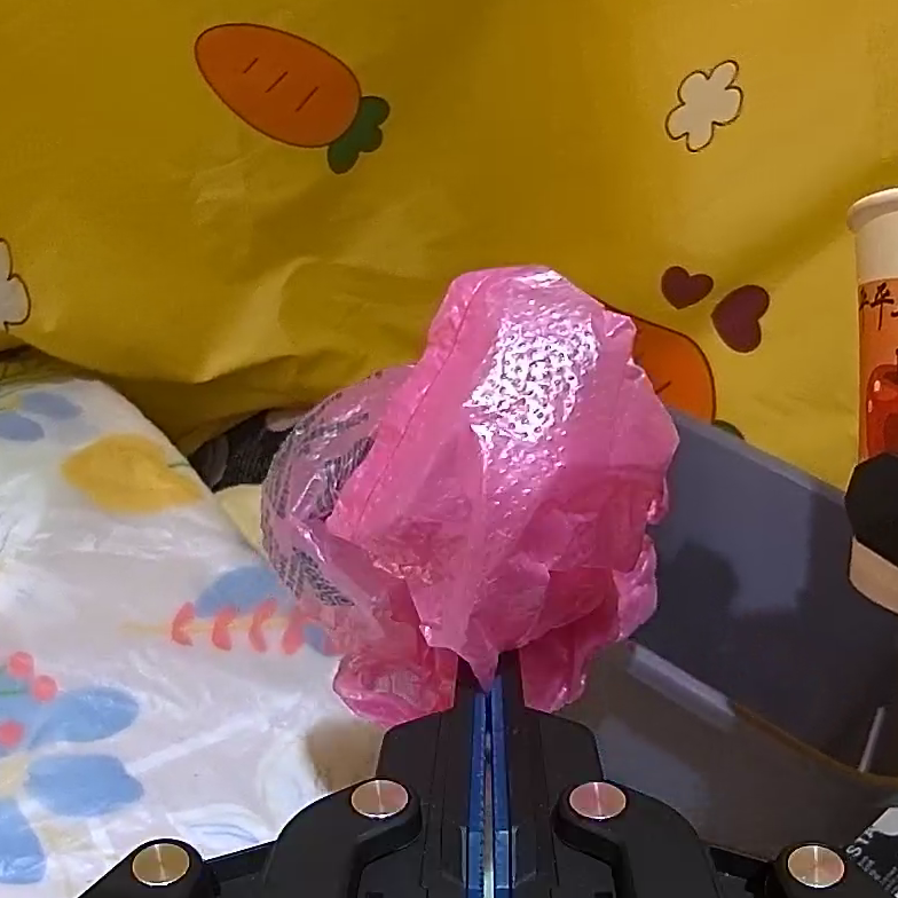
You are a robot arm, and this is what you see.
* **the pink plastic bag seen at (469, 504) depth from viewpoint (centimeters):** 9.4
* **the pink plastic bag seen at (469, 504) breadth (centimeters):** 6.6
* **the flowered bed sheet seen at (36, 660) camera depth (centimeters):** 23.3
